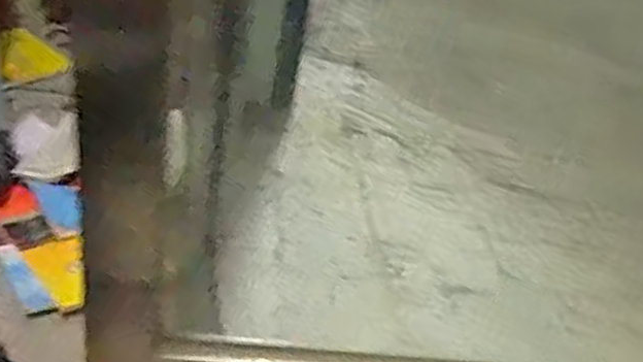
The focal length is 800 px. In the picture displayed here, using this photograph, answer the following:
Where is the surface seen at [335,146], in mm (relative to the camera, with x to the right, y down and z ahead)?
(22, -61, 1505)

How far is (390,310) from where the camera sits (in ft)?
3.902

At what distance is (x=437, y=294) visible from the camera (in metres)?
1.314

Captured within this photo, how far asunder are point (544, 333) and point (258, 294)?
52.1 centimetres

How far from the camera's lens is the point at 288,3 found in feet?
4.535

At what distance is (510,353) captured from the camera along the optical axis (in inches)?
47.96

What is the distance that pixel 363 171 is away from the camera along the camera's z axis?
1.506m

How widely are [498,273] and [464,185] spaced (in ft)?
0.739

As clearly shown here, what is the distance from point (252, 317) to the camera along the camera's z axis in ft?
3.433

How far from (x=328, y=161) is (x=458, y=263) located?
300mm

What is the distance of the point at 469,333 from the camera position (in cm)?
122.6

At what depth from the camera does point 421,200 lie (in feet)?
5.135

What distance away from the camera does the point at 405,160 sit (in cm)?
163.3

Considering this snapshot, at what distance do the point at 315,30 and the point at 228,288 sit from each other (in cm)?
114.2

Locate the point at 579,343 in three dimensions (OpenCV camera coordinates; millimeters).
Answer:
(411, 265, 1337)

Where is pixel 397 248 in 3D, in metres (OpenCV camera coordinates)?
(0.127, 0.118, 1.404)

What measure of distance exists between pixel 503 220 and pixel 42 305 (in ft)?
3.231
